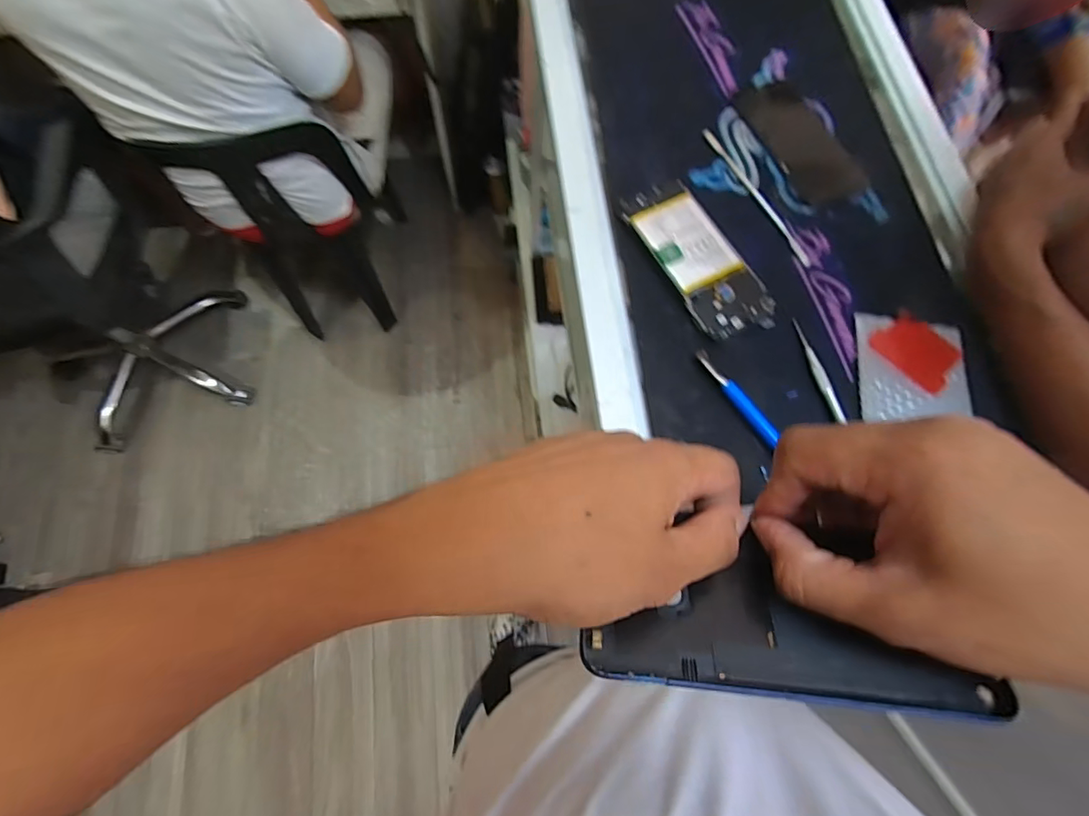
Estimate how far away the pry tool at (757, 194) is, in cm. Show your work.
Opposite edges: (704, 129), (810, 266)
Real span parallel to the image plane ≈ 16.6 cm
Span in the image = √((810 − 704)² + (266 − 129)²) = 173 px
Focal length ≈ 490 px
Distance = focal length × real span / span in the image = 490 × 16.6 / 173 = 47.0 cm
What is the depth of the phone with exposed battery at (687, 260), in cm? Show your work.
Opposite edges: (649, 190), (748, 328)
Real span parallel to the image plane ≈ 15.2 cm
Span in the image = √((748 − 649)² + (328 − 190)²) = 170 px
Distance = focal length × real span / span in the image = 490 × 15.2 / 170 = 43.8 cm
